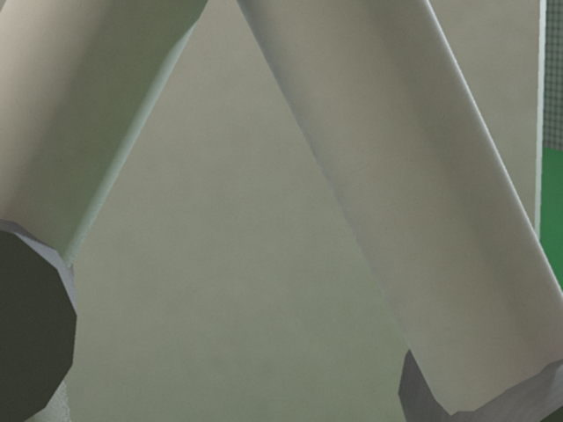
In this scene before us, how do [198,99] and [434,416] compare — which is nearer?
[434,416]

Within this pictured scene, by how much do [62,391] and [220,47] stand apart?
378 mm

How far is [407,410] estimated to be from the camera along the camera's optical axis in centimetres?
33.6

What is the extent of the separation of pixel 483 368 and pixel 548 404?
24 millimetres

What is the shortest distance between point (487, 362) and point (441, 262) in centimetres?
3.8

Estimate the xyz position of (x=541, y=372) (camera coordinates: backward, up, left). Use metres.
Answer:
(-0.279, -0.054, -0.087)

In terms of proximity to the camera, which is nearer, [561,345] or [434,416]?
[561,345]

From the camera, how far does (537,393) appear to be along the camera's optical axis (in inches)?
10.69

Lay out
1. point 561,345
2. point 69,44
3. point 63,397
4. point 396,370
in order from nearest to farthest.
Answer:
point 69,44, point 561,345, point 63,397, point 396,370

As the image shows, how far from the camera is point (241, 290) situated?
0.690 meters

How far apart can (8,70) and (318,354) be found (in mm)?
459

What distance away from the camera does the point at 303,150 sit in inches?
24.71

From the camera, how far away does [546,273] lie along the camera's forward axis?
0.287 meters

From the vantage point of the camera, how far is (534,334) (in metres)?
0.279

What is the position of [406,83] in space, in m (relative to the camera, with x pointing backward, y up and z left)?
(-0.263, 0.040, -0.039)

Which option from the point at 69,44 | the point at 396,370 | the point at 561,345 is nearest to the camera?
the point at 69,44

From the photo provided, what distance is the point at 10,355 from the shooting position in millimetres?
263

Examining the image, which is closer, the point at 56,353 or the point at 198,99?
the point at 56,353

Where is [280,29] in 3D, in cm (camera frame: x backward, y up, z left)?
(-26.7, 5.8, 0.0)

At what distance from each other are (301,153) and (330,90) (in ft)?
1.189

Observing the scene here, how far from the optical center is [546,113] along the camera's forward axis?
3685mm

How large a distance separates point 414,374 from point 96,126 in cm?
15.7

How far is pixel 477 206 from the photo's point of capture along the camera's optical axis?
0.271 metres
